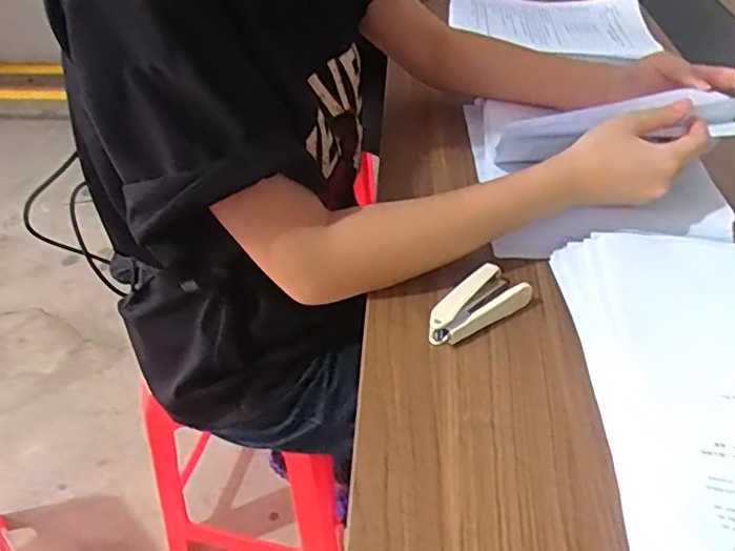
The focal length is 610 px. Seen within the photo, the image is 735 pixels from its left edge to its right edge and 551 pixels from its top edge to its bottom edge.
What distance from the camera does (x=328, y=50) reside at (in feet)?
2.040

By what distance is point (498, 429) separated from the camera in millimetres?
413

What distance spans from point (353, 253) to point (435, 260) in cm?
7.5

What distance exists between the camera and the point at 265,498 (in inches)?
46.41

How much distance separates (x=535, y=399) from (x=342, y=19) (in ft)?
1.485

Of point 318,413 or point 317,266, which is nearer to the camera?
point 317,266

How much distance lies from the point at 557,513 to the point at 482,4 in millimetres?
913

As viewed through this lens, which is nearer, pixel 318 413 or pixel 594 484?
pixel 594 484

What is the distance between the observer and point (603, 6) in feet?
3.408

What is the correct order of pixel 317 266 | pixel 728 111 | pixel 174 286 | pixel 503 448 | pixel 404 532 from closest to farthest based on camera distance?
pixel 404 532 < pixel 503 448 < pixel 317 266 < pixel 728 111 < pixel 174 286

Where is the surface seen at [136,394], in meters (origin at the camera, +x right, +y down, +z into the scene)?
(-0.502, 0.259, 1.333)

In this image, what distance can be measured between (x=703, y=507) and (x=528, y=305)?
0.656ft

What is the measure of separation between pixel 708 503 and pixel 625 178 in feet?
0.841

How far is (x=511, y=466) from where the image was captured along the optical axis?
393 millimetres

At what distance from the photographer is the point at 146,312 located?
67.7 centimetres

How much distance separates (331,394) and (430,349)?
25.2 centimetres

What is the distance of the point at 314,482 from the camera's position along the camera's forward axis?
950 mm

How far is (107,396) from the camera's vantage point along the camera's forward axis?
1361mm

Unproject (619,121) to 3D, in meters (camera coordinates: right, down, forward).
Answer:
(0.205, -0.125, 0.497)

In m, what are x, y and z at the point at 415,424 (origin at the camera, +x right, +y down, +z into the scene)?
(0.032, 0.100, 0.412)

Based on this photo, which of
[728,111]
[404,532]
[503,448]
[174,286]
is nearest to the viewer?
[404,532]

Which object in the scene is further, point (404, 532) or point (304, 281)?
point (304, 281)

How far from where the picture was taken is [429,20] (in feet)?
2.468
